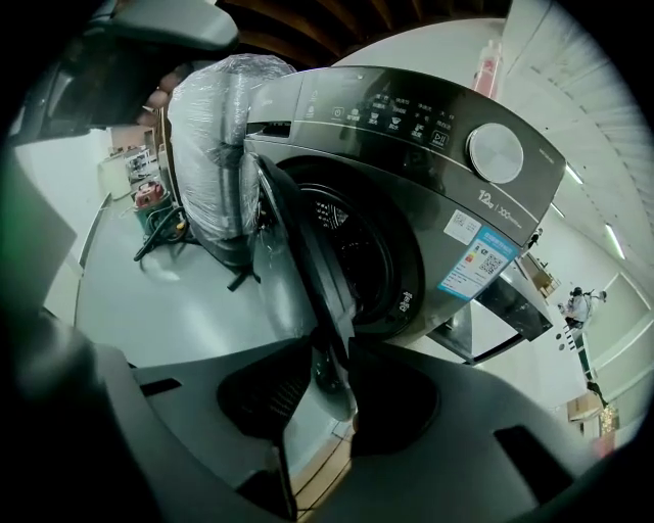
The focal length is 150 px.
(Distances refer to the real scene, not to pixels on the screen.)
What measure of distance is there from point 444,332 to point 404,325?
0.811m

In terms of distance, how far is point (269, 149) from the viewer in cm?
26.5

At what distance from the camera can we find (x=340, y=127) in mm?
172

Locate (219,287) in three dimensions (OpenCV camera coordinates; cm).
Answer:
(-64.1, 14.1, 77.6)

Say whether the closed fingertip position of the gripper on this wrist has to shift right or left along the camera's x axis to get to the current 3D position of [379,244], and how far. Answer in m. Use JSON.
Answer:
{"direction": "right", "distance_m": 0.086}

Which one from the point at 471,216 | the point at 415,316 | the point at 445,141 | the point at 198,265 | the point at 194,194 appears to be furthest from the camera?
the point at 198,265

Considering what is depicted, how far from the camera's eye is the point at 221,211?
2.048 ft

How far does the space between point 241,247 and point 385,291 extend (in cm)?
77.3

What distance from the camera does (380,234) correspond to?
22.8 cm

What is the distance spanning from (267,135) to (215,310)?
0.825m

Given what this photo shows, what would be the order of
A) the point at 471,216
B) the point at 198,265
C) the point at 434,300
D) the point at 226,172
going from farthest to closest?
the point at 198,265, the point at 226,172, the point at 434,300, the point at 471,216

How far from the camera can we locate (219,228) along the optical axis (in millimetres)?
679

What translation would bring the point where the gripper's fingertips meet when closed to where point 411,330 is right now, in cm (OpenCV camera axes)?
(17.8, 8.9, 18.2)

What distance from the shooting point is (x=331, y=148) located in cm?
19.6

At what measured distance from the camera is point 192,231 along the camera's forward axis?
92.1 cm

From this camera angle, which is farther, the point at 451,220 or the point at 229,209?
the point at 229,209

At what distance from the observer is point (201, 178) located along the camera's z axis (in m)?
0.523

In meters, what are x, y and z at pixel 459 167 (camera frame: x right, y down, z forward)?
(0.143, -0.107, 0.125)

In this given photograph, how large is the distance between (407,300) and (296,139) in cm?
34.4

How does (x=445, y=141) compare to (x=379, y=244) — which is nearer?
(x=445, y=141)

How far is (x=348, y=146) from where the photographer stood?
182 mm

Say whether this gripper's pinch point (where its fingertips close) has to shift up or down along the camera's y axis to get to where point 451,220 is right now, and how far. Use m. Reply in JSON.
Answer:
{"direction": "up", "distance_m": 0.106}

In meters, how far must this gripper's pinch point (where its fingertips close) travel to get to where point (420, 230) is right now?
0.179

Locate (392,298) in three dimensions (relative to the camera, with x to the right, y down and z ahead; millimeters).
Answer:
(121, 69, 281)

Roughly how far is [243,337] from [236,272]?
400 mm

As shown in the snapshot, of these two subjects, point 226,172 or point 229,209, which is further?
point 229,209

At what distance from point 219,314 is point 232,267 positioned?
285 millimetres
